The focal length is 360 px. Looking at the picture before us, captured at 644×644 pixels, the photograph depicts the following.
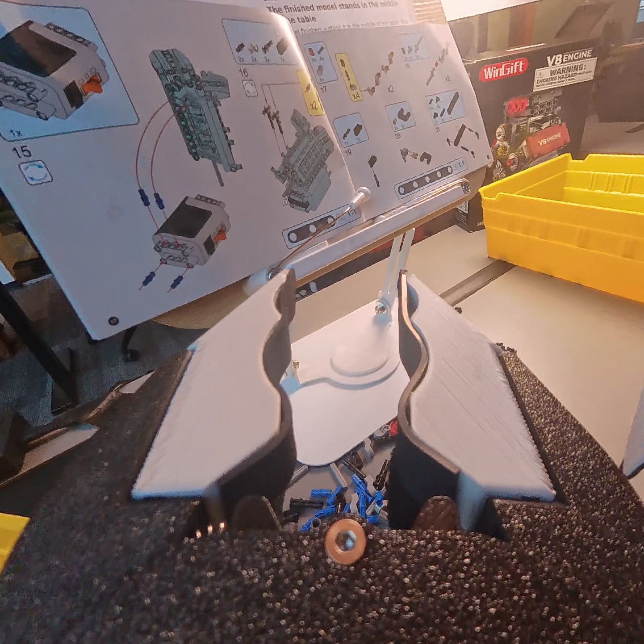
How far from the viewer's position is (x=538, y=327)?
37.0 centimetres

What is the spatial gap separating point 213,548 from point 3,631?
0.027 m

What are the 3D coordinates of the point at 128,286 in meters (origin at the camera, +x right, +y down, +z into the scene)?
(-0.084, -0.016, 0.167)

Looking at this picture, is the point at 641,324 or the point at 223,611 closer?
the point at 223,611

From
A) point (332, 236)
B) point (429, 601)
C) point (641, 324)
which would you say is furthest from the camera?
point (641, 324)

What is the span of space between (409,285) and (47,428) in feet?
1.366

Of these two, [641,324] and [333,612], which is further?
[641,324]

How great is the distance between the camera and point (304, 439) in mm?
313

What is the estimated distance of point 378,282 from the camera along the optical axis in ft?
1.707

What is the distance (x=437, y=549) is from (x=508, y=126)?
62.8cm

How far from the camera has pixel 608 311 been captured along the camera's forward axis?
14.38 inches

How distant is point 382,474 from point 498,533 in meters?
0.223

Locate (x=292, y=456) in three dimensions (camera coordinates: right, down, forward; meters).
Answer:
(-0.005, 0.028, 0.075)

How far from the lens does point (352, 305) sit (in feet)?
1.595

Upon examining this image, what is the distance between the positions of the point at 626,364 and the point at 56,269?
41.4 centimetres

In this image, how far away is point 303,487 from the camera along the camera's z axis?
0.922ft

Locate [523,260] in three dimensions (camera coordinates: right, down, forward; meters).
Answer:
(0.278, -0.084, 0.466)

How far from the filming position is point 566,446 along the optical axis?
0.067 m

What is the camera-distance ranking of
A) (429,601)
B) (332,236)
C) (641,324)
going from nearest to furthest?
(429,601) → (332,236) → (641,324)

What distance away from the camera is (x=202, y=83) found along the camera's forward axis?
177 mm

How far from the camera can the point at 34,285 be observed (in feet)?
10.109

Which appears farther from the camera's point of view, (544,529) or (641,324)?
(641,324)
